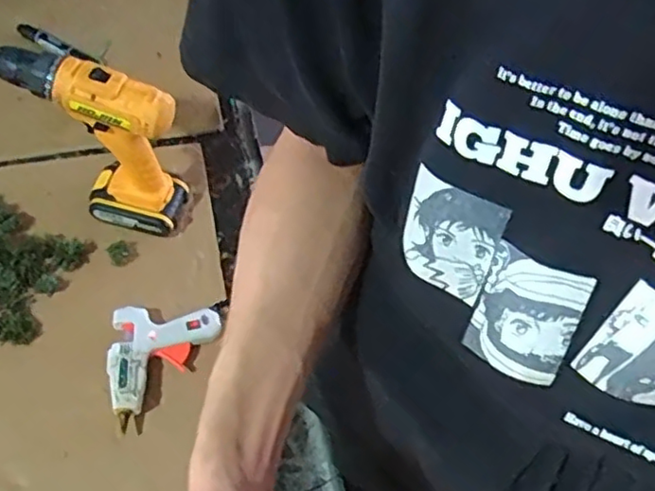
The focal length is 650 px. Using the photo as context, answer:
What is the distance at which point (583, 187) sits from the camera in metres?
0.288

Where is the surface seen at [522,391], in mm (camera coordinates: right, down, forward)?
(100, 76, 357)

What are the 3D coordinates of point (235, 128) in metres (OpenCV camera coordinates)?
(-0.123, -0.155, 0.848)

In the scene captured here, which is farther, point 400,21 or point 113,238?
point 113,238

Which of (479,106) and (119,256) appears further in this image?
(119,256)

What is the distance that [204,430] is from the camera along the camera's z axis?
0.357 m

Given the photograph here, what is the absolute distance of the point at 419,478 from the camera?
48.3 cm

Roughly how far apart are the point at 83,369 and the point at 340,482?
11.51 inches

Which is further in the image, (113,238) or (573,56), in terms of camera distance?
(113,238)

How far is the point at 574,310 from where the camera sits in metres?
0.321

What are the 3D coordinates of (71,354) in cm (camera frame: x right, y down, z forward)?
(-28.0, 12.0, 68.0)

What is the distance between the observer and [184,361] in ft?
2.213

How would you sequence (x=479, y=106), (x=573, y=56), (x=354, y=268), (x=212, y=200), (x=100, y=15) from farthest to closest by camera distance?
(x=100, y=15) > (x=212, y=200) > (x=354, y=268) > (x=479, y=106) > (x=573, y=56)

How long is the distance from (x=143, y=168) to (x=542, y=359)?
19.29 inches

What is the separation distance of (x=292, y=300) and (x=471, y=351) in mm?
108

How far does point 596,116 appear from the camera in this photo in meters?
0.267

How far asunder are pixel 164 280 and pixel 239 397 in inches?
15.93

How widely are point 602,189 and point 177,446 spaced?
1.645 ft

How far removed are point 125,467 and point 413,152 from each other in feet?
1.512

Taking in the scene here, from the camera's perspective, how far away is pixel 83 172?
79.8 cm

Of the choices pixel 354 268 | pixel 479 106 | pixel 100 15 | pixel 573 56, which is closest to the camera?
pixel 573 56

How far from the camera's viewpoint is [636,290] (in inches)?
11.69

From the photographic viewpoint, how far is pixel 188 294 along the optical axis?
29.17 inches
